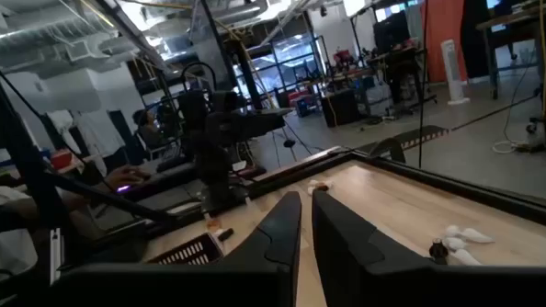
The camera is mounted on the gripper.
**Question:** What's the range from the camera to the spot at (295, 168)?
**Answer:** approximately 0.88 m

**Question:** Where along the depth axis is the spot at (486, 10), counting from the camera?
**Answer:** approximately 3.93 m

**Question:** Depth-wise, the spot at (382, 192) or the spot at (343, 108): which comes first?
**Answer:** the spot at (382, 192)

